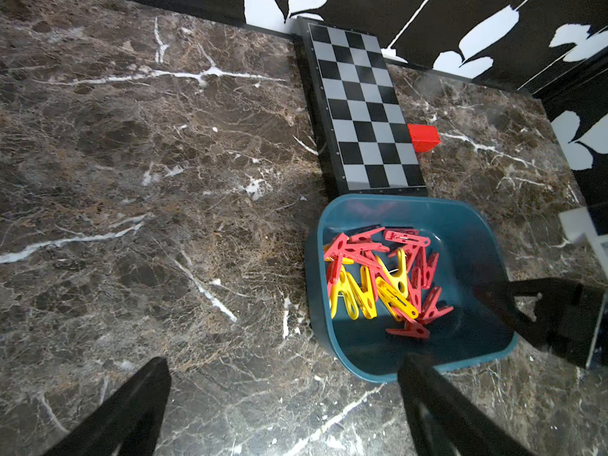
Distance from the fingertips to the black-and-grey checkered board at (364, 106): 363 mm.
In the gripper frame, the small red block's up/down displacement from the approach line is 19 mm up.
The distance separating the box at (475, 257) from the fingertips is 346 mm.
Measured from the camera, the small red block is 391 mm away.
